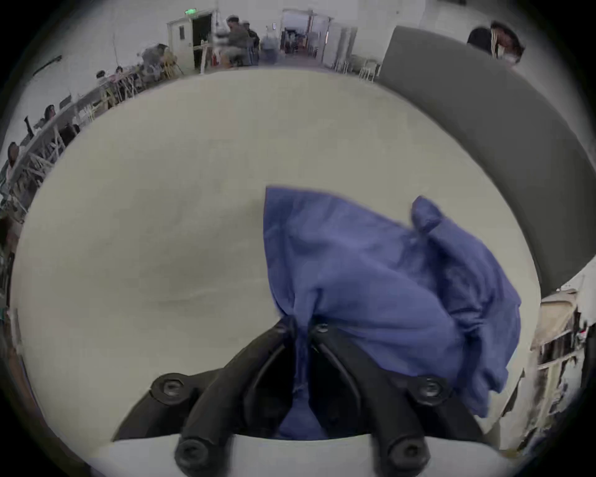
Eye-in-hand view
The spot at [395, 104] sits 52.7 cm from the camera.
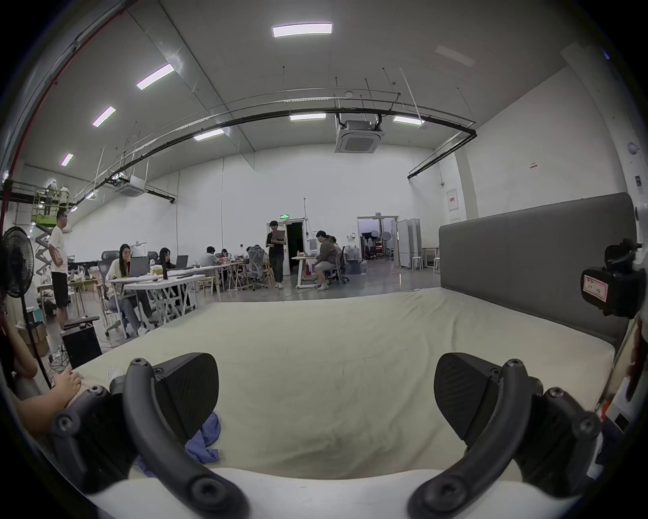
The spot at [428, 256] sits 662.1 cm from the camera.
